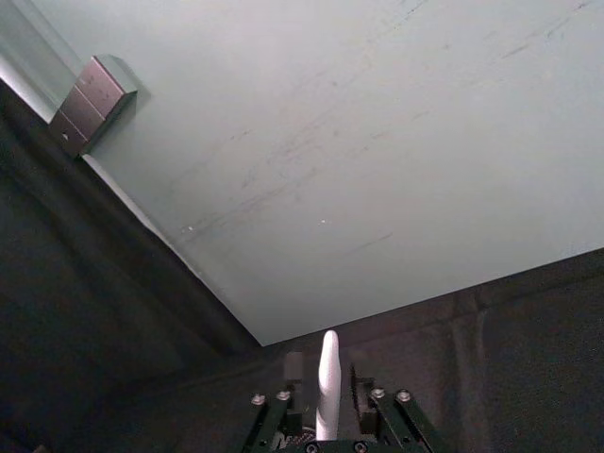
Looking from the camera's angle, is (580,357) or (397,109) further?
(397,109)

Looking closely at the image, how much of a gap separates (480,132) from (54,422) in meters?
1.030

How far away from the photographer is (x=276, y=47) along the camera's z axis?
2.077 feet

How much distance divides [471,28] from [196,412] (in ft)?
2.246

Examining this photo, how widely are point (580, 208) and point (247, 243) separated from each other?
660 mm

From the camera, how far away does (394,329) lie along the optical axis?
41.1 centimetres

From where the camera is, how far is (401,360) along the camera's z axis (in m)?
0.370

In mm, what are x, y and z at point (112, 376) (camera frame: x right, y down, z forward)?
(-459, 363, 897)

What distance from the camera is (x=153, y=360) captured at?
0.947 meters

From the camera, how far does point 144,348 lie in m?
0.939

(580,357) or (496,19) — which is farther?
(496,19)

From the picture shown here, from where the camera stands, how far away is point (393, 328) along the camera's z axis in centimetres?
41.3

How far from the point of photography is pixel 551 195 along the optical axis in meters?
0.616

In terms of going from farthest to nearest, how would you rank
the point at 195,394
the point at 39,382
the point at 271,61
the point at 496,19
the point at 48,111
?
the point at 48,111 > the point at 39,382 > the point at 271,61 > the point at 195,394 > the point at 496,19

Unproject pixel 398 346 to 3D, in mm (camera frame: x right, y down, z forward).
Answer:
(101, 125, 387)

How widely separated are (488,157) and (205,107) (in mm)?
531

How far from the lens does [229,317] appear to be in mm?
1013
